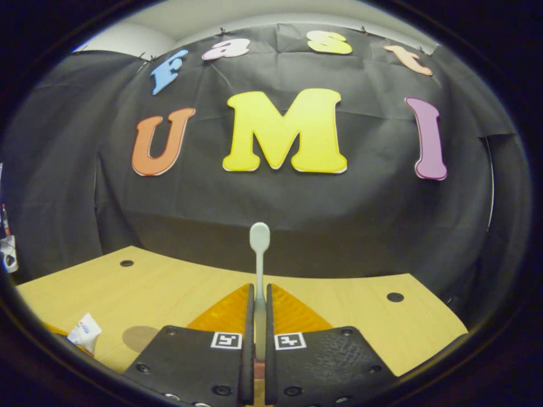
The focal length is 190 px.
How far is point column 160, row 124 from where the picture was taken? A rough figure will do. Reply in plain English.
It's roughly 56 centimetres from the lens.
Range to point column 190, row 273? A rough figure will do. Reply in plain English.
About 47 centimetres.
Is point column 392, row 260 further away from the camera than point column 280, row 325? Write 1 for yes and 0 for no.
1
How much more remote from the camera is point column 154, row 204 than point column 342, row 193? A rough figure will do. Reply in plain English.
Approximately 10 centimetres.
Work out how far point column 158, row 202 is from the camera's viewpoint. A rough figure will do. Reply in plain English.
Close to 54 centimetres.
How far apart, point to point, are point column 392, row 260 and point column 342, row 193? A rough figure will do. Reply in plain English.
Straight line: 29 centimetres.
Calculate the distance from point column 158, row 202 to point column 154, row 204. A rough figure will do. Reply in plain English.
It comes to 2 centimetres.
